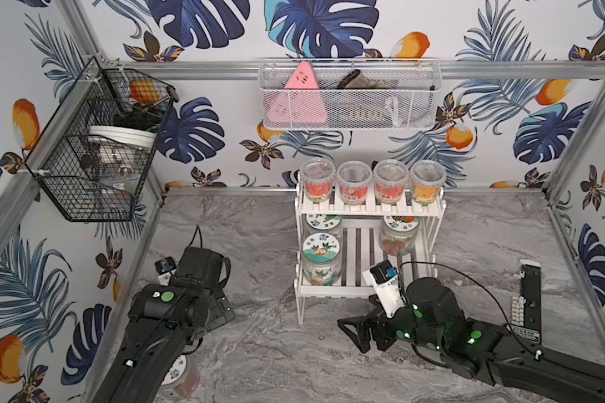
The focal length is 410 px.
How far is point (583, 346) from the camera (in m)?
0.937
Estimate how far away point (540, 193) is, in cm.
127.4
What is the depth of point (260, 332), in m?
0.953
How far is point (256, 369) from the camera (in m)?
0.901
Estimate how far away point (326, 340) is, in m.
0.950
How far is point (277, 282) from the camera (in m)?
1.048
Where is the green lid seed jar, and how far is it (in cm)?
(315, 223), 88.0 cm
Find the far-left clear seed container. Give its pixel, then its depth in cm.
(317, 174), 79.6 cm
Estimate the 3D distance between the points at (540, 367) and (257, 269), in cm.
71.5
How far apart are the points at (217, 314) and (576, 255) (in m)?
0.976
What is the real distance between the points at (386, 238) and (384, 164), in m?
0.169
